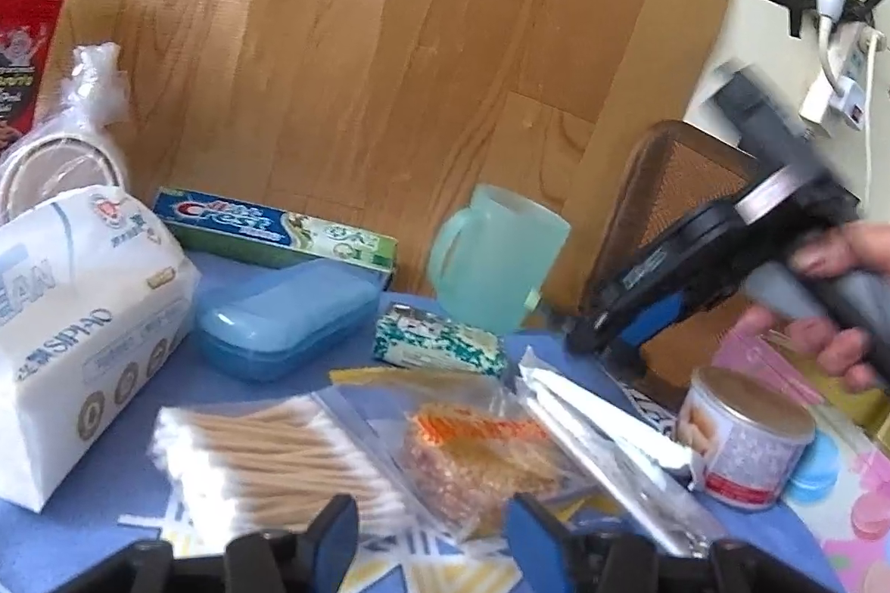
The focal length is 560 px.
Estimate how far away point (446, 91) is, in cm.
43.7
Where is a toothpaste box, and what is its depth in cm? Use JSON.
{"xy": [278, 226], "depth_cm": 40.9}
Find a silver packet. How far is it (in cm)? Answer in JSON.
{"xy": [610, 445], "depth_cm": 23.2}
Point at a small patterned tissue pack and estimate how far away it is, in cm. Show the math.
Location: (436, 342)
Edges: (375, 329), (505, 361)
Apparent span = √((505 − 375)² + (361 − 329)²) = 134 px
Physical span ≈ 7.4 cm
Depth = focal length × physical span / apparent span = 560 × 7.4 / 134 = 30.9 cm
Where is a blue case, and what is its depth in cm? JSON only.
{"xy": [284, 316], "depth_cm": 25.9}
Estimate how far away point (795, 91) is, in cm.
47.2
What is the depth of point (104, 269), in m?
0.187
